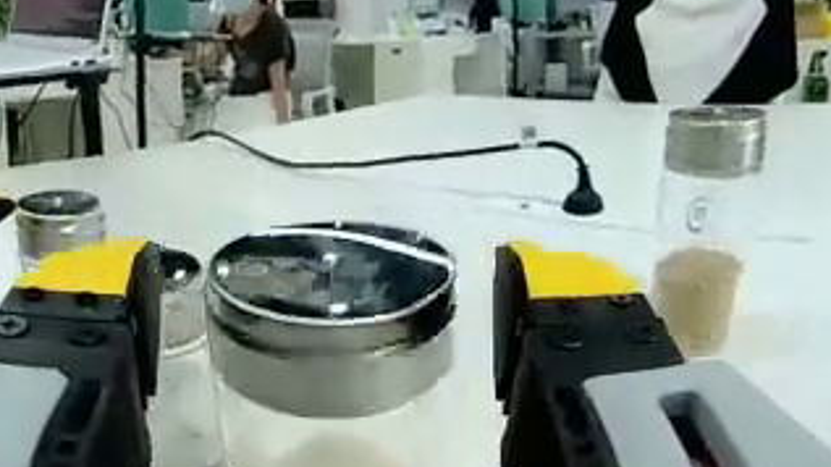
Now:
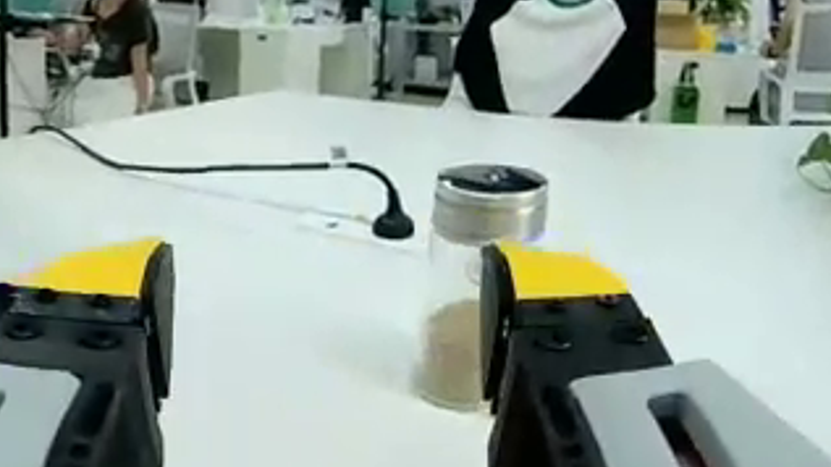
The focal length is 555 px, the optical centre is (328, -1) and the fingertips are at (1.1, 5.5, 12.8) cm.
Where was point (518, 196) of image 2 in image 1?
[743, 124]
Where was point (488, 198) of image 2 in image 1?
[720, 124]
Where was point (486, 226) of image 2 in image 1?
[719, 156]
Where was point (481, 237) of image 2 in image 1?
[714, 169]
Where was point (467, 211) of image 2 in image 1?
[706, 137]
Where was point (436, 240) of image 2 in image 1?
[672, 181]
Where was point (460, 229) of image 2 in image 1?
[699, 159]
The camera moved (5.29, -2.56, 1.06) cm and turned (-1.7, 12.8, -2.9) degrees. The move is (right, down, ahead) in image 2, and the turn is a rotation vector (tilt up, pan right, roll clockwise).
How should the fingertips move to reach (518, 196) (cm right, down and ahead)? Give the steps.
In image 1: (743, 124)
Lens distortion: too large to triangulate
Estimated depth ≈ 21.4 cm
Right of the camera ≈ 8.0 cm
Down from the camera ≈ 8.3 cm
From the fingertips = (right, down, depth) − fingertips = (8.0, 8.3, 21.4) − (1.1, 5.5, 12.8) = (6.9, 2.8, 8.6) cm
Would closing now pinch that exact spot? no
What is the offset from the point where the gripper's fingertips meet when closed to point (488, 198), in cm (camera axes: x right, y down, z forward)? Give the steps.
In image 1: (720, 124)
Lens distortion: too large to triangulate
Estimated depth ≈ 21.6 cm
Right of the camera ≈ 6.8 cm
Down from the camera ≈ 8.4 cm
From the fingertips = (right, down, depth) − fingertips = (6.8, 8.4, 21.6) − (1.1, 5.5, 12.8) = (5.7, 2.9, 8.8) cm
Would closing now pinch that exact spot? no
